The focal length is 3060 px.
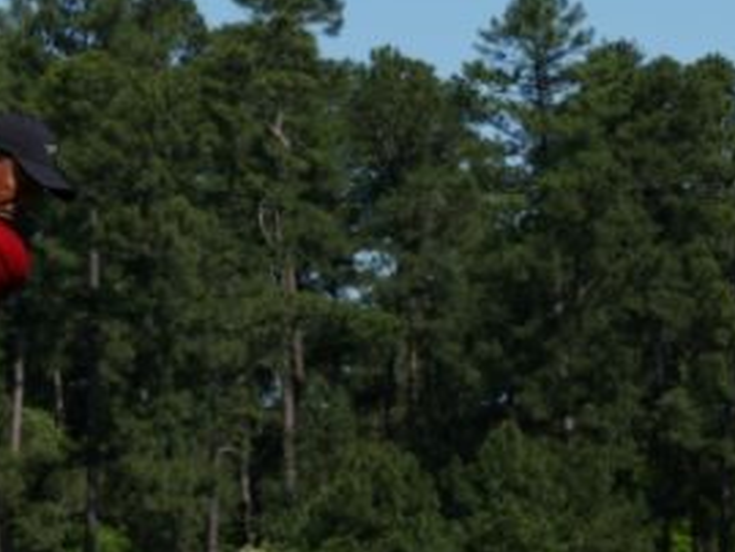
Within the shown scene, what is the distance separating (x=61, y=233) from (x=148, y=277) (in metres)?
2.71

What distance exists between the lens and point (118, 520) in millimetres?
75051

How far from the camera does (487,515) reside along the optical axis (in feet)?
254

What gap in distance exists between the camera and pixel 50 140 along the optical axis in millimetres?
10508

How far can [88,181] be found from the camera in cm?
7433

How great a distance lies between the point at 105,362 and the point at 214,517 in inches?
264

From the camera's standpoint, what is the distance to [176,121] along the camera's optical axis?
7521 cm

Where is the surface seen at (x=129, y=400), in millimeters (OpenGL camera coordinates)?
(-5927, -3097, -76535)

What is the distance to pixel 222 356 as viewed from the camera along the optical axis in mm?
76112

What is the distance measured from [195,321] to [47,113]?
7.12m

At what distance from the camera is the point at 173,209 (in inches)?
2914

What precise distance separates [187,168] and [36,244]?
5.52 metres

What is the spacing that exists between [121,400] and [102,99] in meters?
7.57

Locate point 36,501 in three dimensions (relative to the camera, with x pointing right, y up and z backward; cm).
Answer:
(-806, -549, -7493)

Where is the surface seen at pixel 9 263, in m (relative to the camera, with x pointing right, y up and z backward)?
(-1.16, 0.04, -9.96)

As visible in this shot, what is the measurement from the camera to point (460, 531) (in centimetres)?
7744

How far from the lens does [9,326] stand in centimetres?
7788

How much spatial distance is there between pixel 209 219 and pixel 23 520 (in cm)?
884
